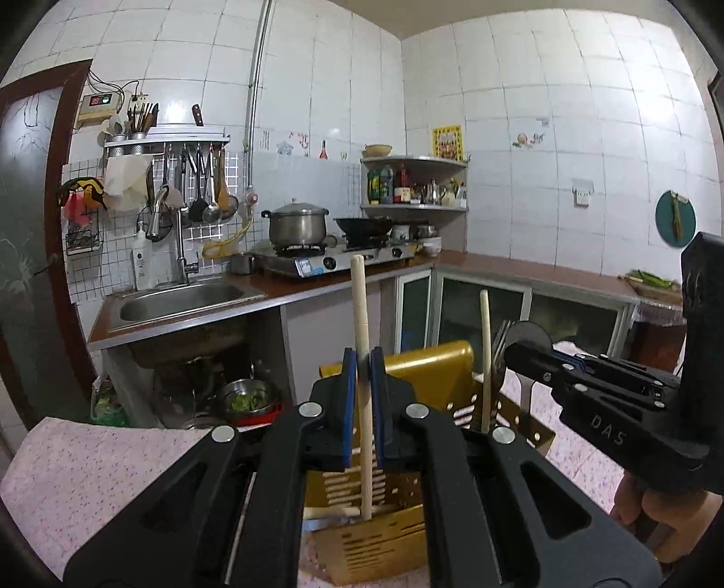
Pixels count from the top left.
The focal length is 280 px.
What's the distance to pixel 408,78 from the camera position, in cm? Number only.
186.7
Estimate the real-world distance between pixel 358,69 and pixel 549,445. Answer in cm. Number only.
221.1
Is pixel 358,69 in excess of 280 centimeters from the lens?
no
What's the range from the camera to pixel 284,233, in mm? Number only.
1064
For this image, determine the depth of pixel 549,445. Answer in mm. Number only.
127
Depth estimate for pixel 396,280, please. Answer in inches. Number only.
49.6
